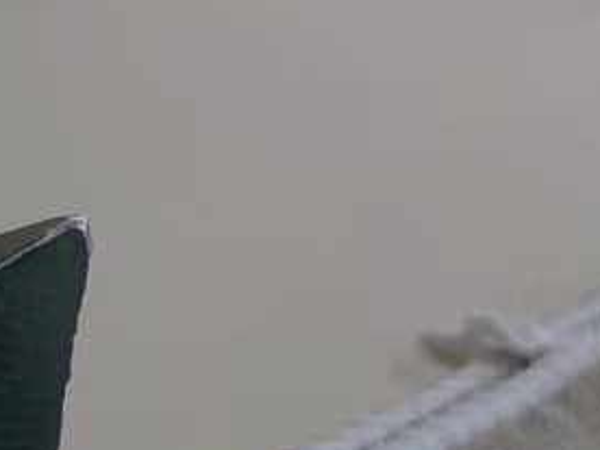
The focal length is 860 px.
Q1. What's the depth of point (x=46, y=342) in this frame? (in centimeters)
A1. 8.9 cm

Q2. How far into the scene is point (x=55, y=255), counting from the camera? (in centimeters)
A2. 9.3 cm

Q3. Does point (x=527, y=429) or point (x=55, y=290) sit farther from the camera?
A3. point (x=527, y=429)

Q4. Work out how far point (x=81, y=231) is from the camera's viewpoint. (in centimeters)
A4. 10.2 cm

